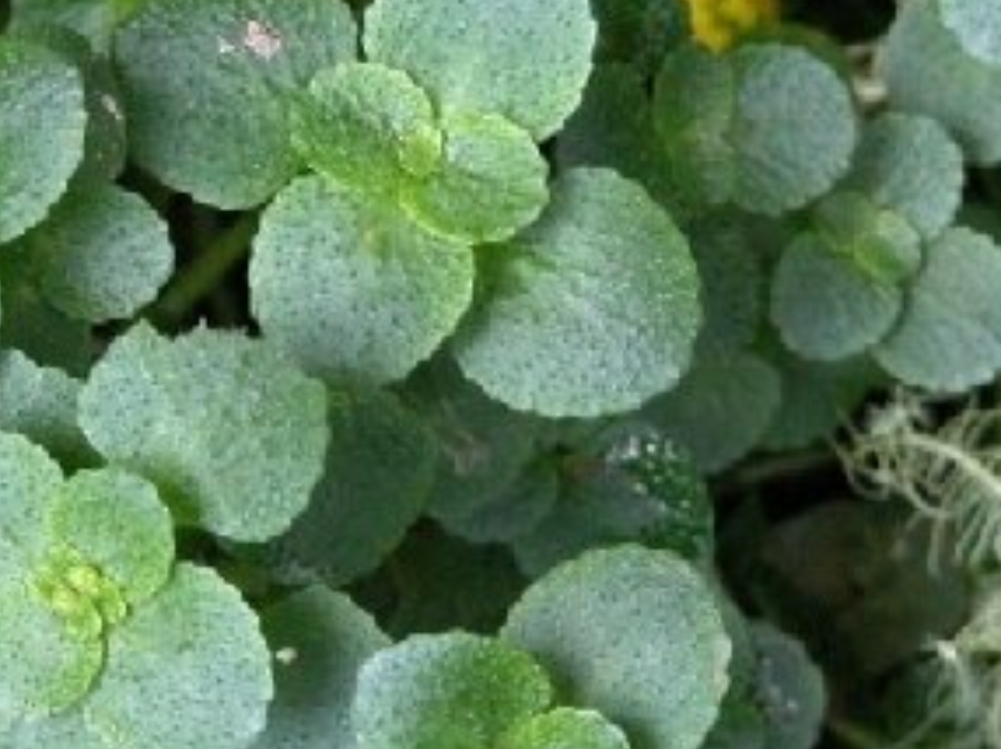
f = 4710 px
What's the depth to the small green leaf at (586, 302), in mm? 279 millimetres.
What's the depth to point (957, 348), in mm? 307 millimetres.
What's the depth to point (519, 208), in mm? 276 millimetres.
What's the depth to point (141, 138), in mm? 284 millimetres.
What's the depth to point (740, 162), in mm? 304 millimetres.
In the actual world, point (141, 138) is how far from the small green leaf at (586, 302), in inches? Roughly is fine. 1 inch.
